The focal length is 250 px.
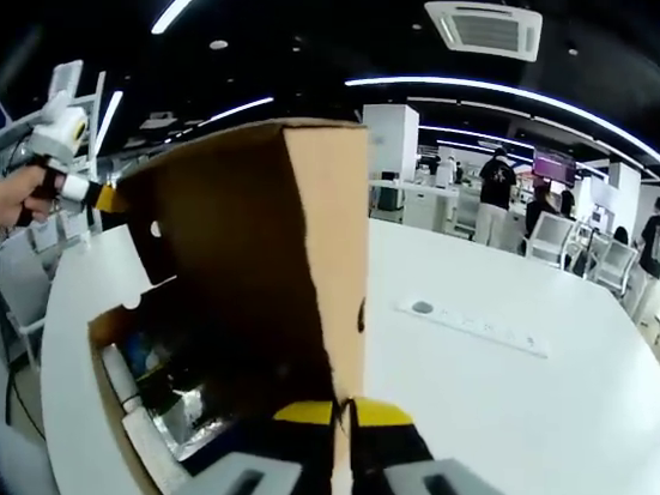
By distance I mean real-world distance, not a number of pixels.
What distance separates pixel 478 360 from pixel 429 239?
612 millimetres

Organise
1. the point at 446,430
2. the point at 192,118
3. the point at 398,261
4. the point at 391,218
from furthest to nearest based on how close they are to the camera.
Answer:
1. the point at 192,118
2. the point at 391,218
3. the point at 398,261
4. the point at 446,430

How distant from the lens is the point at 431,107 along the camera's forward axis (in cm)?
497.3

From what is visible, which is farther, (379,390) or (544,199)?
(544,199)

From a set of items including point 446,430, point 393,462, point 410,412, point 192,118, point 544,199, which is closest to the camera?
point 393,462

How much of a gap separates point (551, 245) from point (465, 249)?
1929mm

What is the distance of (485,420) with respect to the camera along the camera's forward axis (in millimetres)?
187

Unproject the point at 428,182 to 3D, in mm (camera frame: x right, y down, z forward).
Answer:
(2018, -1392, 4880)

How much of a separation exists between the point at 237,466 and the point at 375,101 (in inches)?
245.70

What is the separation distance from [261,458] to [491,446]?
0.811 ft

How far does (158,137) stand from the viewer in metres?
5.081

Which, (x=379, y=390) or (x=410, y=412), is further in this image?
(x=379, y=390)

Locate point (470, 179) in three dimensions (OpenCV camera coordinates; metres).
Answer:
(3.581, -1.874, 5.680)

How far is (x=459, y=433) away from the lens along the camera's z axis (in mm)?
178

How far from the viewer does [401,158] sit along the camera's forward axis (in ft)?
16.772

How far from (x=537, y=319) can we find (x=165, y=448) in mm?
618

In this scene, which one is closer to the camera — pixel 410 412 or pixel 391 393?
pixel 410 412

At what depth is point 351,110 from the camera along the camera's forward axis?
5.489 m

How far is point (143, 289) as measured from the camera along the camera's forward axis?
445 millimetres

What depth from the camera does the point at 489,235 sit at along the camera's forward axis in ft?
7.473

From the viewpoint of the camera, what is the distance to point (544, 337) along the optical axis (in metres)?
0.307

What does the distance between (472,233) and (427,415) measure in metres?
2.915

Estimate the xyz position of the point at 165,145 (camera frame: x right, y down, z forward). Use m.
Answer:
(-4.354, -2.845, 5.307)
